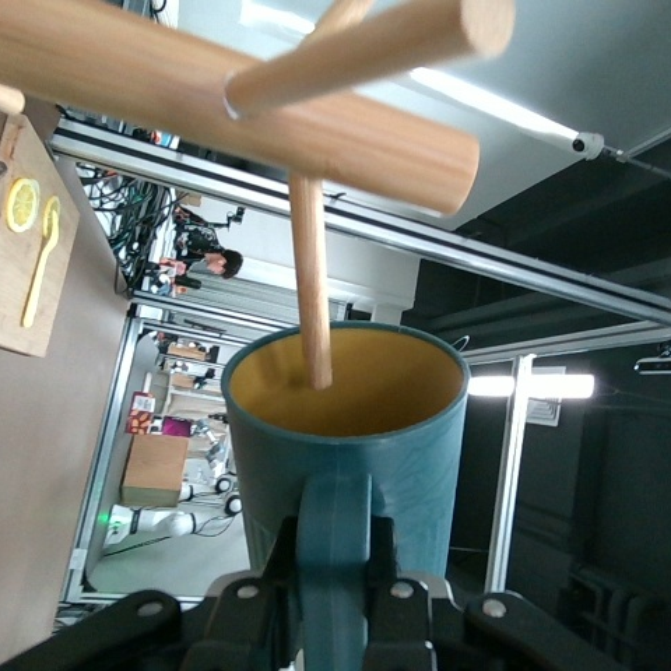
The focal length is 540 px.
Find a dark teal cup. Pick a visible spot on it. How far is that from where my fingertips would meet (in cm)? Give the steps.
Where the fingertips would meet: pixel (336, 546), depth ≈ 16.4 cm
Dark teal cup: pixel (345, 453), depth ≈ 14.1 cm
Ahead = object depth - fingertip depth = 14.1 - 16.4 = -2.3 cm
Right of the fingertips ≈ 0.4 cm
Down from the fingertips ≈ -3.3 cm
Straight-line distance = √(ahead² + right² + down²) = √((-2.3)² + 0.4² + (-3.3)²) = 4.0 cm
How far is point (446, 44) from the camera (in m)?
0.07
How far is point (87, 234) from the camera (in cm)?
103.6
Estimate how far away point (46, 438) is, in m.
1.08
